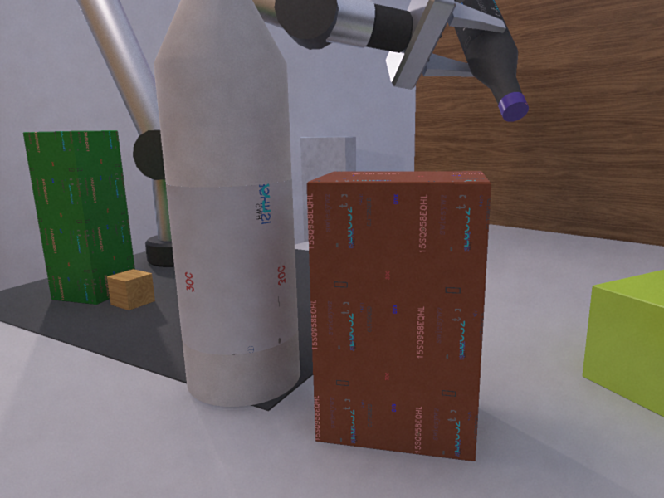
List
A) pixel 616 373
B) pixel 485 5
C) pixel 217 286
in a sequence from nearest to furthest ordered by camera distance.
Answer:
1. pixel 217 286
2. pixel 616 373
3. pixel 485 5

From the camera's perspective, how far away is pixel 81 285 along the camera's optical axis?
1.809ft

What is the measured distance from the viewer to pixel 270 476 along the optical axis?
274 millimetres

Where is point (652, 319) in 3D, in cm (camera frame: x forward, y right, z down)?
(31.9, 21.1, 4.6)

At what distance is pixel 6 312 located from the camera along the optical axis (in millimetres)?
535

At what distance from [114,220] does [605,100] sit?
29.70 inches

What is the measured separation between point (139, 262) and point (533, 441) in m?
0.60

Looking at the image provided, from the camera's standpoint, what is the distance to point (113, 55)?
0.65 meters

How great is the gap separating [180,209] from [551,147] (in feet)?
2.41

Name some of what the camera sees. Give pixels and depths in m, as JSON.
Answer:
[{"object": "cube", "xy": [131, 289], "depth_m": 0.532}, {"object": "bottle", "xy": [494, 61], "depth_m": 0.588}, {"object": "box", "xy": [80, 211], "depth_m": 0.527}]

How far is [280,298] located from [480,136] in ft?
2.38

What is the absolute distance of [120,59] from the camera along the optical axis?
2.134ft

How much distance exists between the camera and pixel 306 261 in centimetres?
71.6

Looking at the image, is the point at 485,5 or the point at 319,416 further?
the point at 485,5

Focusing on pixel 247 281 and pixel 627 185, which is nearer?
pixel 247 281

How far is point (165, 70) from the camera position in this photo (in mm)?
297

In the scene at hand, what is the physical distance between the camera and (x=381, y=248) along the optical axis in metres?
0.26

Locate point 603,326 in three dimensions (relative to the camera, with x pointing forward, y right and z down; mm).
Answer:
(352, 198, 56)
